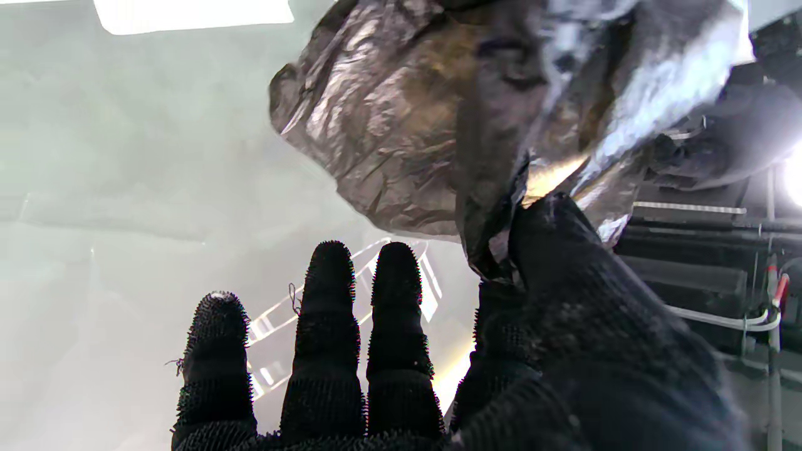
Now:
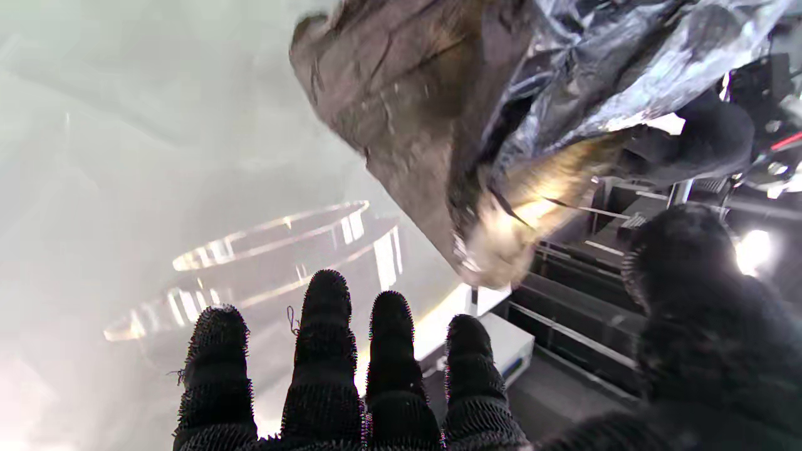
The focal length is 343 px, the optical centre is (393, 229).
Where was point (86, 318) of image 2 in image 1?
[149, 427]
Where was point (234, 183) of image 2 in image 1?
[254, 259]
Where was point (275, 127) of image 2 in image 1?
[279, 195]
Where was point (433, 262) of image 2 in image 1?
[469, 276]
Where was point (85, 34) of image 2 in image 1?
[87, 169]
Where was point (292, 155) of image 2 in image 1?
[302, 215]
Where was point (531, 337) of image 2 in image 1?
hidden
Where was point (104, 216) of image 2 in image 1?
[143, 327]
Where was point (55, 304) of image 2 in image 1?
[118, 422]
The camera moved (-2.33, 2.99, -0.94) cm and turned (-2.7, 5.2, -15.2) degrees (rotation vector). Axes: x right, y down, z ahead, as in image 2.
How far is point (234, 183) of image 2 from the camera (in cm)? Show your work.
Match in image 1: (254, 259)
Lens distortion: small
With the camera's turn undone = (254, 259) rotated by (2.7, -5.2, 15.2) degrees = (216, 201)
Disparity in x = 216 - 234 = -18 px
Pixels from centre = 216 - 393 = -177 px
Depth = (focal length * move right - pixels from centre * move ahead) / disparity = (343 * (-2.33) - (-177) * (-0.94)) / (-18) = (-799.19 - 166.38) / (-18) = -965.57 / (-18) = 53.6 cm
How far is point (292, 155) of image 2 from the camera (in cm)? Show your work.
Match in image 1: (302, 215)
Lens distortion: small
With the camera's turn undone = (302, 215) rotated by (2.7, -5.2, 15.2) degrees = (277, 170)
Disparity in x = 277 - 292 = -15 px
Pixels from centre = 277 - 393 = -116 px
Depth = (focal length * move right - pixels from centre * move ahead) / disparity = (343 * (-2.33) - (-116) * (-0.94)) / (-15) = (-799.19 - 109.04) / (-15) = -908.23 / (-15) = 60.5 cm
